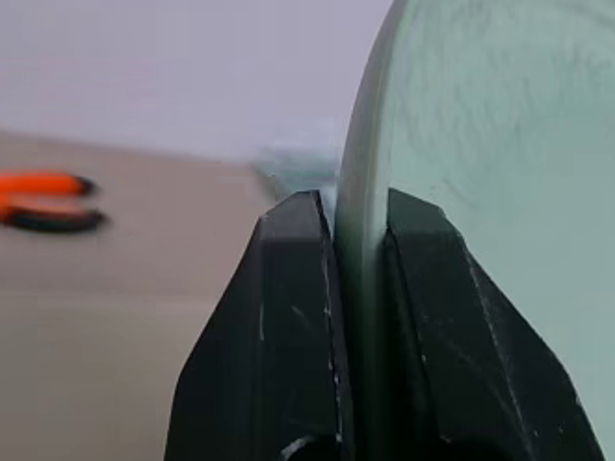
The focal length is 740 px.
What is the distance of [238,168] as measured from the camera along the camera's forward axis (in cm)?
68.9

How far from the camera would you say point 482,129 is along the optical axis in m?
0.14

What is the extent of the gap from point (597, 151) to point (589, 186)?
1.1 centimetres

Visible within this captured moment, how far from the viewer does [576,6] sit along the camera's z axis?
0.17 meters

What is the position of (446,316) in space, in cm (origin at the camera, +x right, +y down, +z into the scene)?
(1.3, 0.8, 7.0)

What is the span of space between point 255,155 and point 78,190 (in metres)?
0.19

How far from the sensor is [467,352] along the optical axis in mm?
68

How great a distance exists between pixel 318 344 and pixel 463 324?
1.4 centimetres

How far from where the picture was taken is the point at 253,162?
0.69m

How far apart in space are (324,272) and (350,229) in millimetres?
10

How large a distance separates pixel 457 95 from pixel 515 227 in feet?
0.09

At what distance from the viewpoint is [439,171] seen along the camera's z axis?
13.1cm

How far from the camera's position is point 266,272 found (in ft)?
0.24

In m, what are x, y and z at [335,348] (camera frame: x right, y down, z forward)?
(0.002, 0.010, 0.066)

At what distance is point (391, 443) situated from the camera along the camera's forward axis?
0.07m

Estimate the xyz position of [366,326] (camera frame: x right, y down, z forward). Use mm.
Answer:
(6, 10, 77)

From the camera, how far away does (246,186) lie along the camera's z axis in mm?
687

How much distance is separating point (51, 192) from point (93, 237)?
0.06 m
